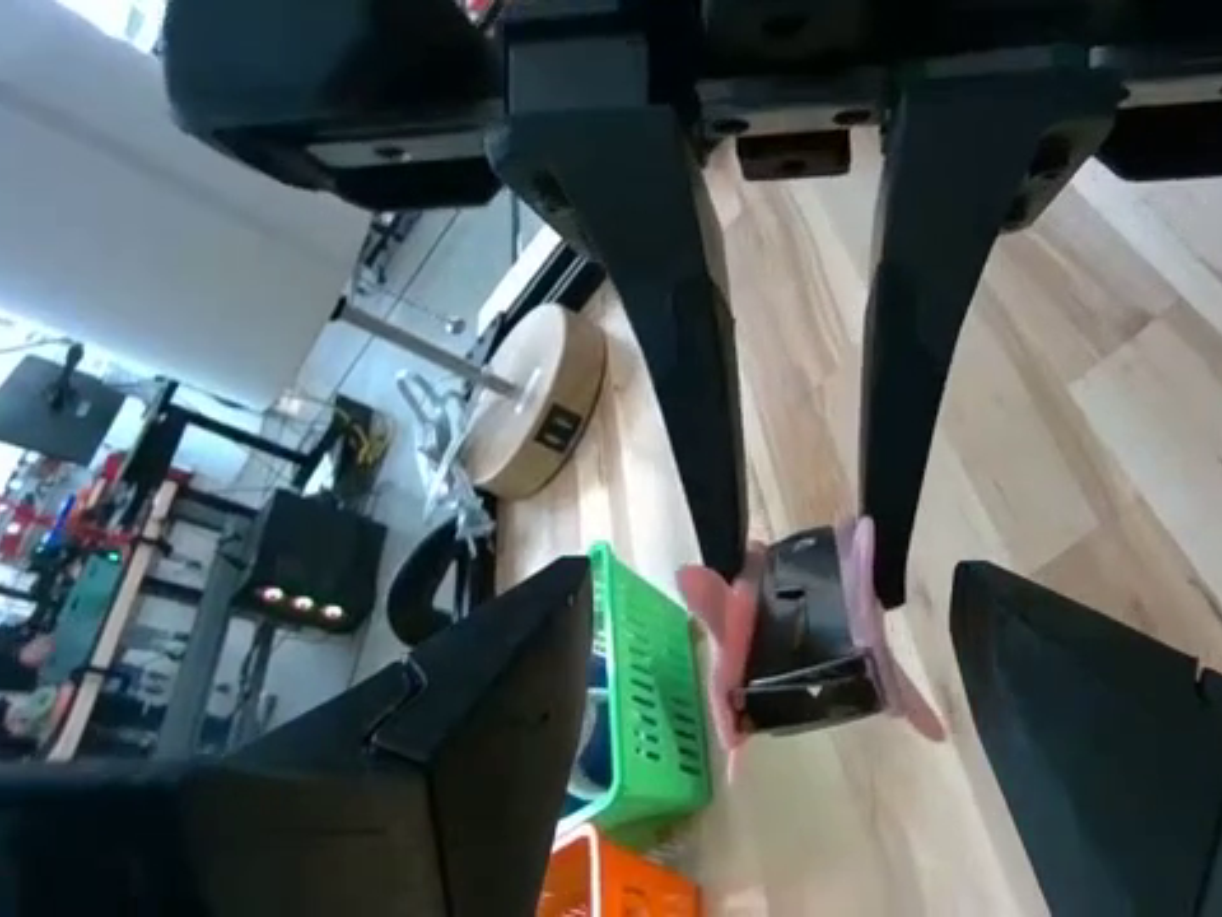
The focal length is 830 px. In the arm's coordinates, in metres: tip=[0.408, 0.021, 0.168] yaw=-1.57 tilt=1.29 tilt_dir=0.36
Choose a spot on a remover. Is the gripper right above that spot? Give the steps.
Remover: pixel (800, 632)
Spot straight below the gripper: (790, 610)
Gap right in the image ≈ 0.001 m
Gap up in the image ≈ -0.004 m
Image right, in the arm's axes = (cos(yaw), sin(yaw)) = (cos(-1.57), sin(-1.57)) = (0.001, -1.000)
Image up, in the arm's axes = (-sin(yaw), cos(yaw)) = (1.000, 0.001)
Move = gap right × image right + gap up × image up = 0.001 × (0.001, -1.000) + (-0.004) × (1.000, 0.001) = (-0.004, -0.001) m
Target = tip + move = (0.408, 0.021) + (-0.004, -0.001) = (0.404, 0.020) m
Length of the move = √((-0.004)² + (-0.001)²) = 0.004 m
Lined up (within 0.02 m)? 0.004 < 0.02, so yes
